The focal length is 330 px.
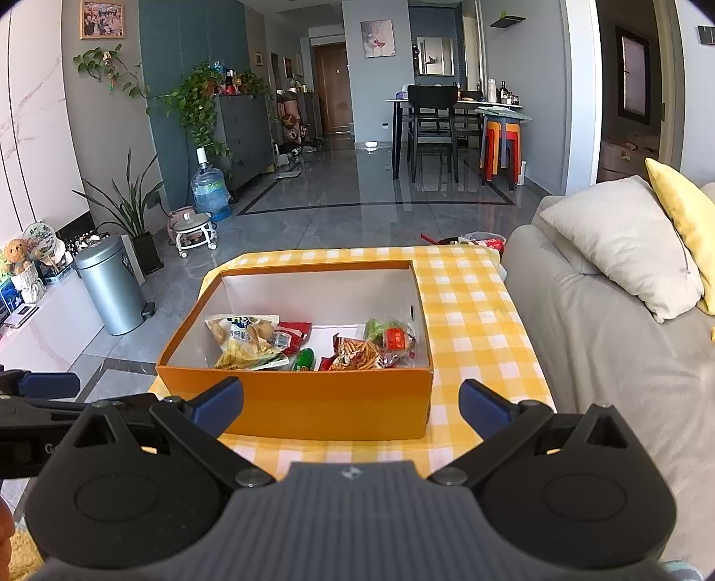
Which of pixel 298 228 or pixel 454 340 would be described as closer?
pixel 454 340

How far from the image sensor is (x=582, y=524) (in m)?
0.037

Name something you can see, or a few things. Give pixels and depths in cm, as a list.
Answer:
- yellow-checked desk (474, 313): 54.0 cm

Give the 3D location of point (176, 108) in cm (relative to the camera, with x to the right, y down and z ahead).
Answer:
(-132.6, -146.8, 197.8)

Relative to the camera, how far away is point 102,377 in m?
1.035

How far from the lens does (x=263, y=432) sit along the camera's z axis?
0.369m

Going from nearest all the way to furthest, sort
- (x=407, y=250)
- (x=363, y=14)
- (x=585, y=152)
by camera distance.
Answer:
(x=407, y=250) → (x=585, y=152) → (x=363, y=14)

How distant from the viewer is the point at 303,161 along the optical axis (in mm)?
4029

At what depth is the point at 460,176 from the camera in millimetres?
2852

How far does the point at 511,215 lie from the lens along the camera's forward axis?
6.678ft

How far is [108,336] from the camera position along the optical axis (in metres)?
1.261

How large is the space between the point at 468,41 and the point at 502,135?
255.6cm

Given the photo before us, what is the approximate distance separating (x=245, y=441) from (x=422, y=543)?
38.4 cm

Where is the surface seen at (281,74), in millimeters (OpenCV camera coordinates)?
(-1087, -3529, 4256)

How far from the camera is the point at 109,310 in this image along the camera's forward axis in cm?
119.8

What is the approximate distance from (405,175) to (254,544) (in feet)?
10.568

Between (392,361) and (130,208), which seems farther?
(130,208)

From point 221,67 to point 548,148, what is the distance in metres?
2.921
